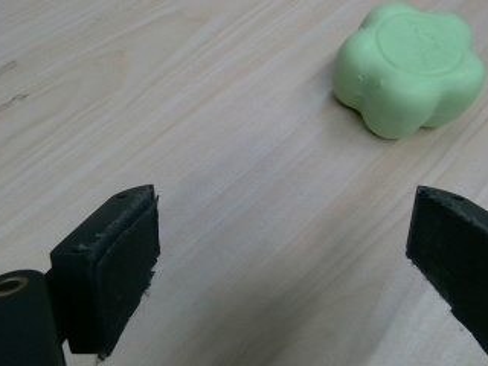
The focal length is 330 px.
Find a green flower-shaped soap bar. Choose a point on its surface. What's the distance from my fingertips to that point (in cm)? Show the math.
Where the fingertips would meet: at (283, 205), depth ≈ 11.4 cm
Green flower-shaped soap bar: at (410, 72), depth ≈ 13.8 cm
Forward = object depth − fingertip depth = 13.8 − 11.4 = 2.4 cm
Right of the fingertips ≈ 5.6 cm
Down from the fingertips ≈ -5.4 cm
Distance = √(forward² + right² + down²) = √(2.4² + 5.6² + (-5.4)²) = 8.1 cm
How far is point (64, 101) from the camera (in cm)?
17.8
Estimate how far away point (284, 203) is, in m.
0.153
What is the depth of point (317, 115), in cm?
17.2
